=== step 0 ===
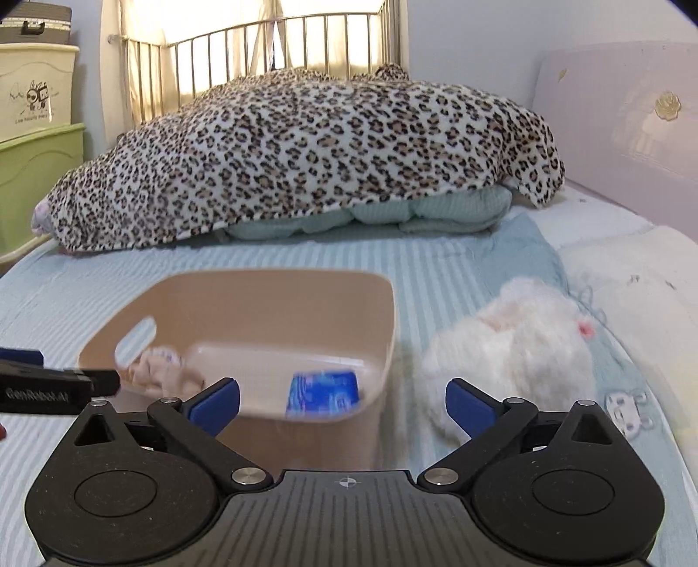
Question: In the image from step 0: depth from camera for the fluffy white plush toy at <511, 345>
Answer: 24.2 cm

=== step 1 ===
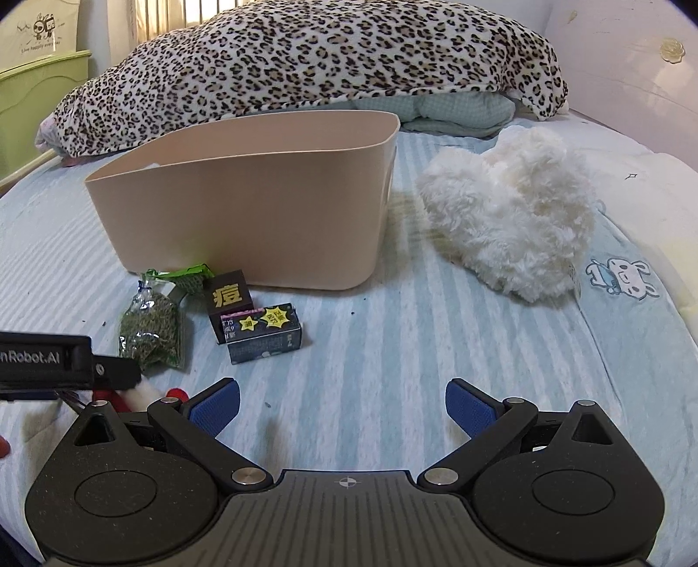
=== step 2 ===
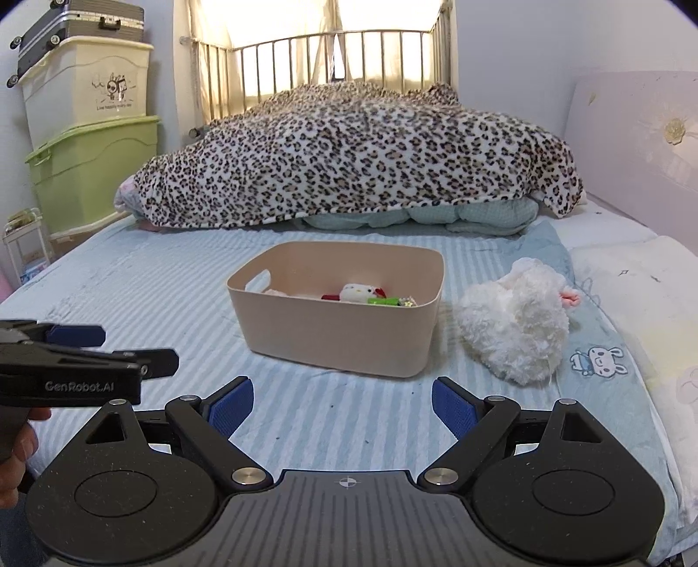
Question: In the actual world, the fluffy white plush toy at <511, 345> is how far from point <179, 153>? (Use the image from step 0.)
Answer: 75.1 cm

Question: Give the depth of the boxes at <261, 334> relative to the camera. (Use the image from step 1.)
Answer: 20.3 cm

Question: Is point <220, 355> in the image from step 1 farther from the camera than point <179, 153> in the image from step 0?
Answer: No

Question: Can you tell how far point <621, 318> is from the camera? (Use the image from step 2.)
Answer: 43.2 cm

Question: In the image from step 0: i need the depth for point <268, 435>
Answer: 19.5 cm

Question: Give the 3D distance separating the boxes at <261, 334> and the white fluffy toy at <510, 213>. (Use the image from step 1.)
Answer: 20.4 cm

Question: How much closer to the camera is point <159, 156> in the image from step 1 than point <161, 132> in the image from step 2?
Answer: 107.0 cm

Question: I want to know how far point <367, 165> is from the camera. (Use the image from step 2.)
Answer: 79.4 cm

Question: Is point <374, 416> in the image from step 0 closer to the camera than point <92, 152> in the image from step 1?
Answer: Yes

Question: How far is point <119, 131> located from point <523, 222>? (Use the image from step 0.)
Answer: 181.3 cm

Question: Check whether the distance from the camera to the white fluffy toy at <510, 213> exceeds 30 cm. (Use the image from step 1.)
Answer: No

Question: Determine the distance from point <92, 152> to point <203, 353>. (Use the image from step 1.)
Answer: 90.5 cm

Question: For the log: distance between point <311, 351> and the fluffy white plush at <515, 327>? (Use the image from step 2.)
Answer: 26.7 cm

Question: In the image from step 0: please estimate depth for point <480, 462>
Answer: 6.1 cm

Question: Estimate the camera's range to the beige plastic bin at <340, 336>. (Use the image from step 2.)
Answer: 39.5 cm

